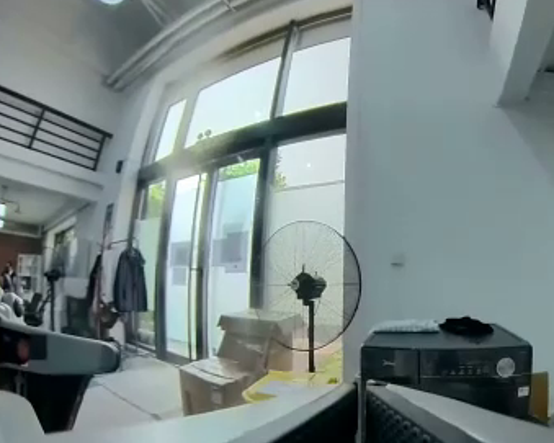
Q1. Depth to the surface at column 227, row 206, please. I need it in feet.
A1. about 8.9 ft

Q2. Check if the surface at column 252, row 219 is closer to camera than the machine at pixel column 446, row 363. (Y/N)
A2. N

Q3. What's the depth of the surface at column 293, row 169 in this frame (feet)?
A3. about 7.8 ft

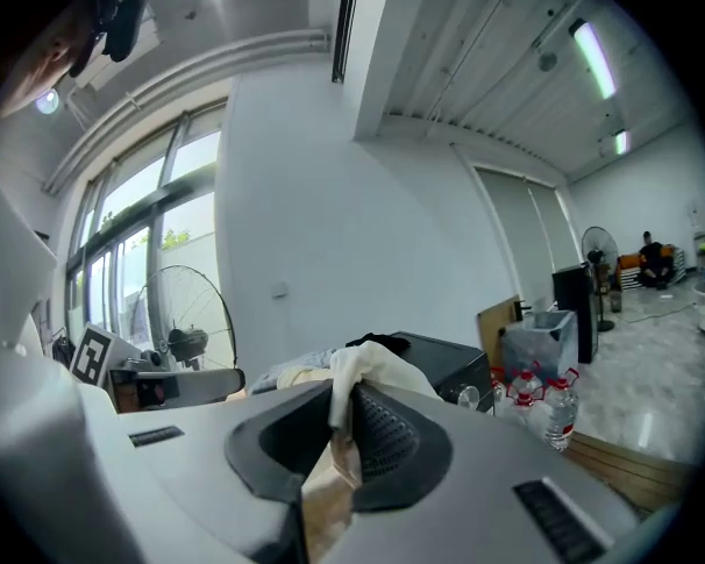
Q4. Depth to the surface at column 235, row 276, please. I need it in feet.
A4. about 3.1 ft

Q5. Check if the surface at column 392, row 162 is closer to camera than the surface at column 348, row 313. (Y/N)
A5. N

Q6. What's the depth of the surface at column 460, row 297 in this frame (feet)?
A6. about 3.9 ft

